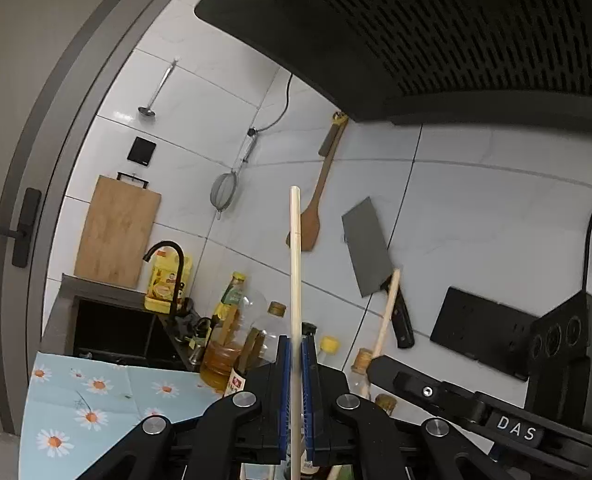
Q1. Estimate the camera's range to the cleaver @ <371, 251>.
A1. 51.6 cm

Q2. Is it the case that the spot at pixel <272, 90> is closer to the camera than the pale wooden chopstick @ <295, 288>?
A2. nope

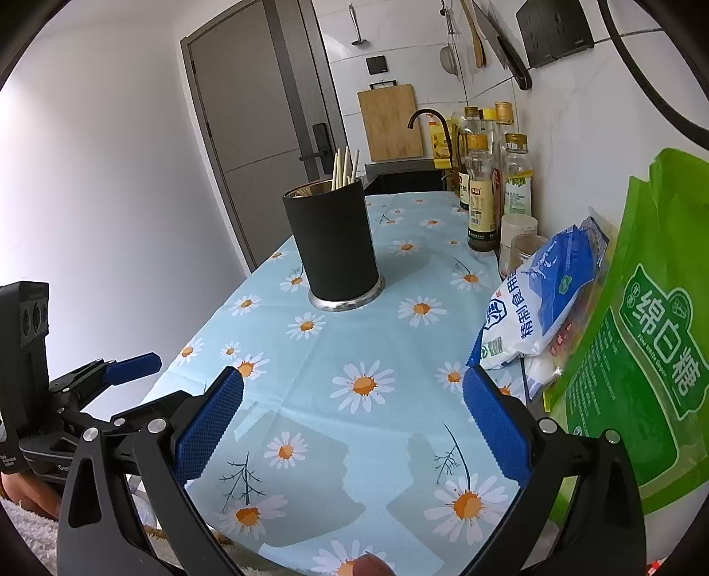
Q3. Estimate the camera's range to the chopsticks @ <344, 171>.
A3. 35.2 cm

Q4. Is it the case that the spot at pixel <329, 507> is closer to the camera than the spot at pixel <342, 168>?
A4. yep

